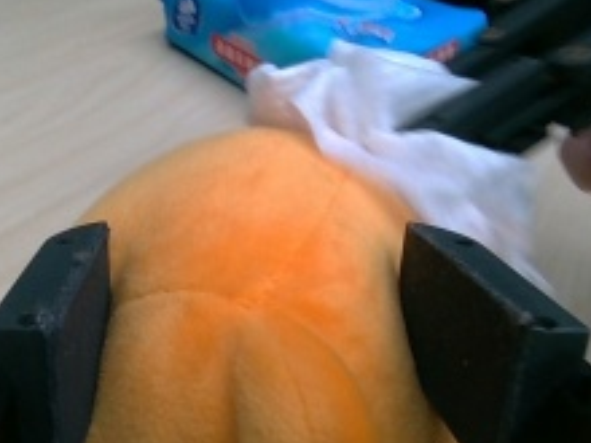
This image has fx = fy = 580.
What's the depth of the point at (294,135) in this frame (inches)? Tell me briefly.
The z-distance from the camera to the point at (294,135) is 5.3 in.

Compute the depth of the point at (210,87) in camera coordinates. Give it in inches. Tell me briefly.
In this image, the depth of the point at (210,87) is roughly 15.2 in.

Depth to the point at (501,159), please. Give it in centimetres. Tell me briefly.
The distance between the lens and the point at (501,159) is 14.1 cm.

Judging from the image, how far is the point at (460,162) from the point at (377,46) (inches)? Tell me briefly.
As the crow flies, the point at (460,162) to the point at (377,46) is 7.9 in.

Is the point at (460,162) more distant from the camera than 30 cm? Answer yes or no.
No

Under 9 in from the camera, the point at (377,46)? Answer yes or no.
No

